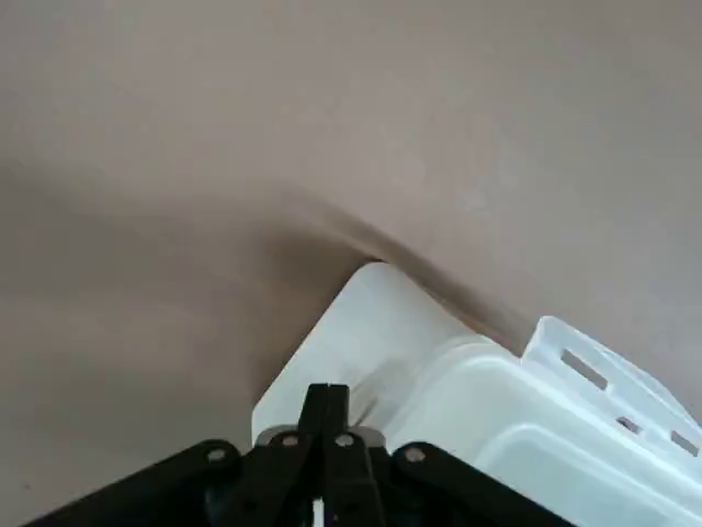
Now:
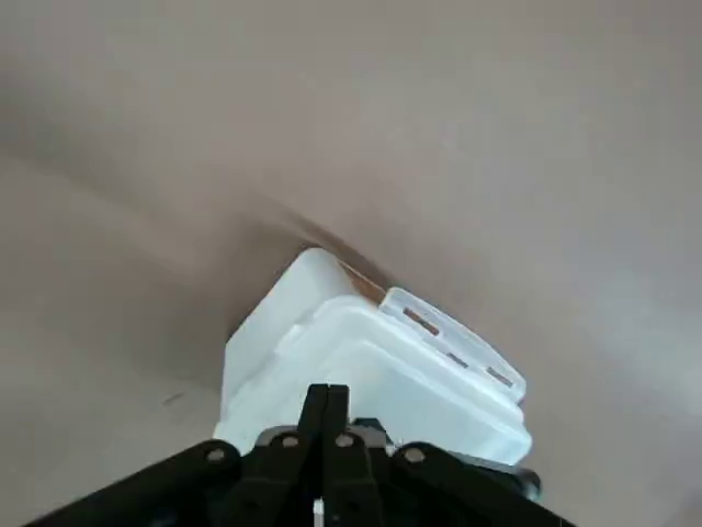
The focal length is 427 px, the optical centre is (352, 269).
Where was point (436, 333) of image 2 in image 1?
[603, 386]
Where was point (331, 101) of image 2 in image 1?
[396, 39]
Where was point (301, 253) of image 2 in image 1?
[357, 270]
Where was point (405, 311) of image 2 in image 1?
[563, 355]
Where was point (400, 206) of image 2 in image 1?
[492, 196]
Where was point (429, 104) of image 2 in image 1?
[533, 41]
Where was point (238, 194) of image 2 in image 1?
[263, 189]
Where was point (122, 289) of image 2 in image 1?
[97, 342]
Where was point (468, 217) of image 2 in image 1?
[581, 207]
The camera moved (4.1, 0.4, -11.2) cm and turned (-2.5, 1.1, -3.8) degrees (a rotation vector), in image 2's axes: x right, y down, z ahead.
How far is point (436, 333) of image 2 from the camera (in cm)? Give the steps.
In image 1: (603, 386)
Lens distortion: small
Corrected for the turn = (603, 386) rotated by (2.5, -1.1, 3.8) degrees = (582, 381)
Shift in x = 582 - 436 = 146 px
Pixels from centre = 582 - 352 = 230 px
Depth = (focal length * move right - pixels from centre * move ahead) / shift = (427 * 4.1 - 230 * (-11.2)) / 146 = (1750.7 - (-2576)) / 146 = 4326.7 / 146 = 29.6 cm
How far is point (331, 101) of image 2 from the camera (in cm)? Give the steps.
In image 1: (396, 39)
Lens distortion: small
Corrected for the turn = (396, 39) rotated by (2.5, -1.1, 3.8) degrees = (405, 18)
Shift in y = 18 - 101 = -83 px
Pixels from centre = 18 - 269 = -251 px
Depth = (focal length * move down - pixels from centre * move ahead) / shift = (427 * 0.4 - (-251) * (-11.2)) / (-83) = (170.8 - 2811.2) / (-83) = -2640.4 / (-83) = 31.8 cm
